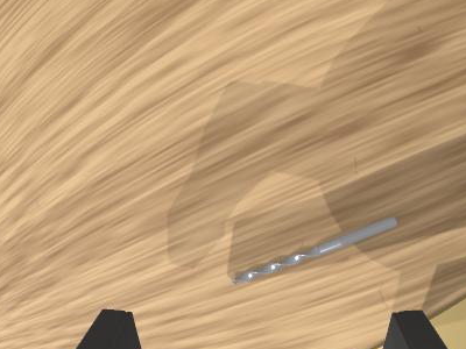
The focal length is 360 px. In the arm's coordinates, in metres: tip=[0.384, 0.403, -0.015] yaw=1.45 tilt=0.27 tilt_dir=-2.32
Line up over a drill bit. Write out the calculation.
Drill bit: pixel (323, 248)
Going straight down, the gripper lands at: (277, 303)
Offset right in the image ≈ 0.015 m
Offset up in the image ≈ 0.024 m
Image right, in the arm's axes = (cos(yaw), sin(yaw)) = (cos(1.45), sin(1.45)) = (0.121, 0.993)
Image up, in the arm's axes = (-sin(yaw), cos(yaw)) = (-0.993, 0.121)
Move = offset right × image right + offset up × image up = 0.015 × (0.121, 0.993) + 0.024 × (-0.993, 0.121) = (-0.022, 0.018) m
New position = tip + move = (0.384, 0.403) + (-0.022, 0.018) = (0.362, 0.421) m
Distance to move = √((-0.022)² + 0.018²) = 0.028 m
Already lined up (within 0.02 m)? 0.028 ≥ 0.02, so no
